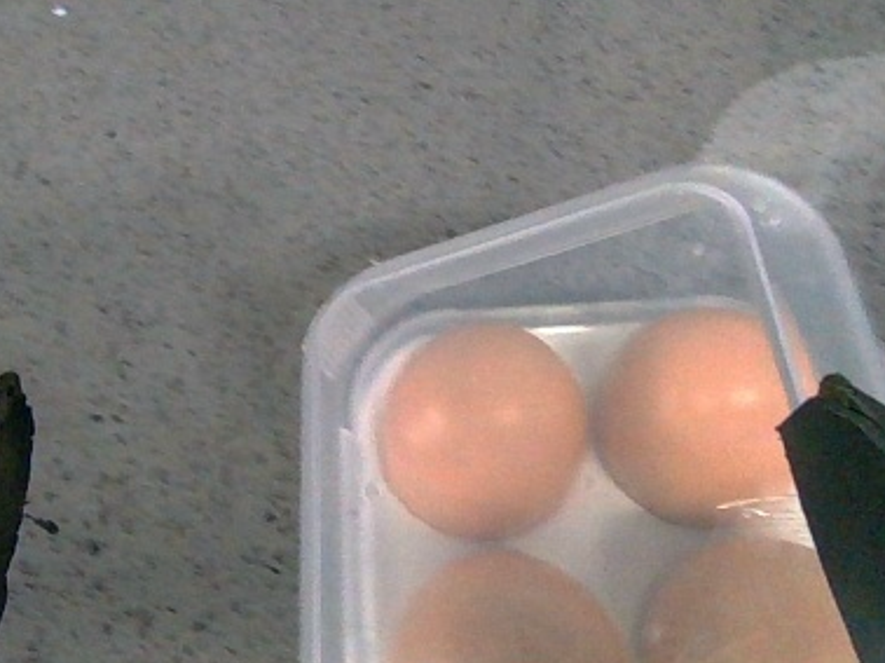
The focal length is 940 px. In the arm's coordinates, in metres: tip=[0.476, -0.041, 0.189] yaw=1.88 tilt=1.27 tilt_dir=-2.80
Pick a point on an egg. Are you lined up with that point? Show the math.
Egg: at (481, 434)
Going straight down, the gripper lands at: (422, 639)
Gap right in the image ≈ 0.014 m
Gap up in the image ≈ 0.033 m
Image right, in the arm's axes = (cos(yaw), sin(yaw)) = (cos(1.88), sin(1.88)) = (-0.304, 0.953)
Image up, in the arm's axes = (-sin(yaw), cos(yaw)) = (-0.953, -0.304)
Move = gap right × image right + gap up × image up = 0.014 × (-0.304, 0.953) + 0.033 × (-0.953, -0.304) = (-0.036, 0.003) m
New position = tip + move = (0.476, -0.041) + (-0.036, 0.003) = (0.440, -0.038) m
Distance to move = √((-0.036)² + 0.003²) = 0.036 m
Lined up (within 0.02 m)? 0.036 ≥ 0.02, so no
